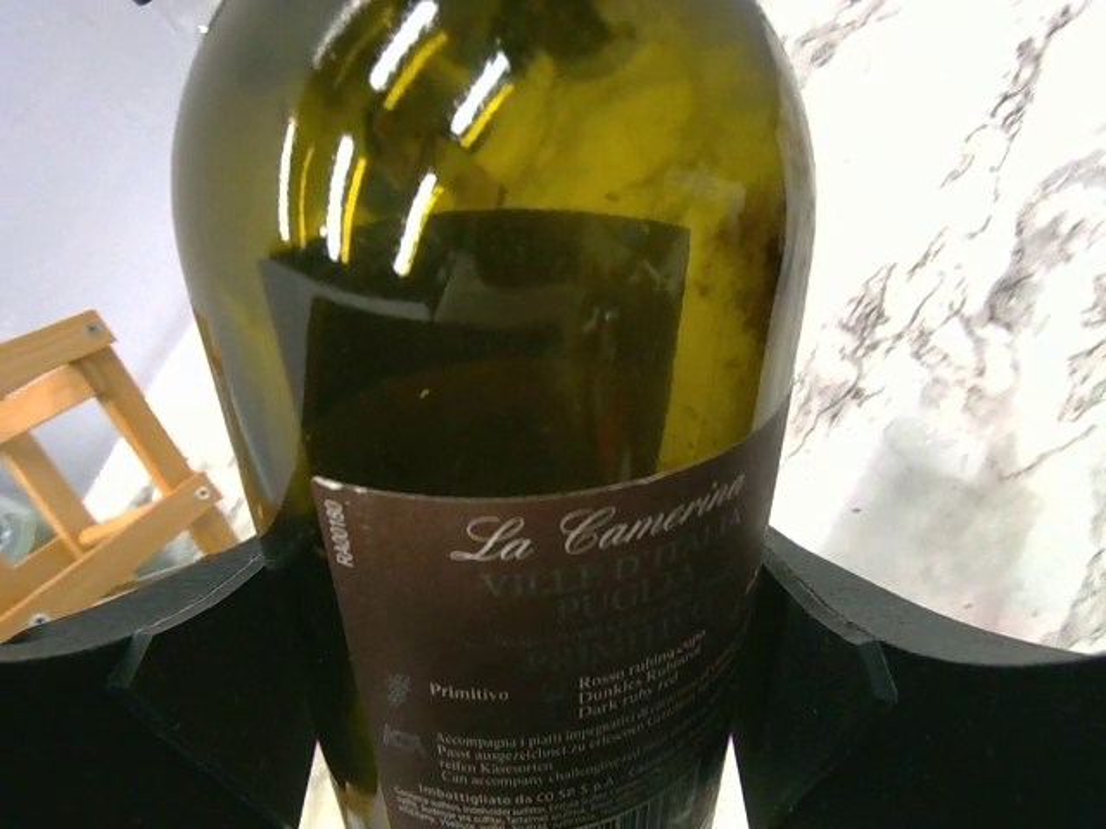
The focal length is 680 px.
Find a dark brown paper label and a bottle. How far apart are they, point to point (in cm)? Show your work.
Dark brown paper label: at (543, 643), depth ≈ 6.9 cm
Bottle: at (493, 237), depth ≈ 5.8 cm
Difference across the image ≈ 3.9 cm
Depth difference = 6.9 - 5.8 = 1.1 cm
Distance = √(difference across the image² + depth difference²) = √(3.9² + 1.1²) = 4.1 cm
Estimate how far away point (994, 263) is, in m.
0.295
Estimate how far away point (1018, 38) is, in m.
0.320
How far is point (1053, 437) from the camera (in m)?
0.266
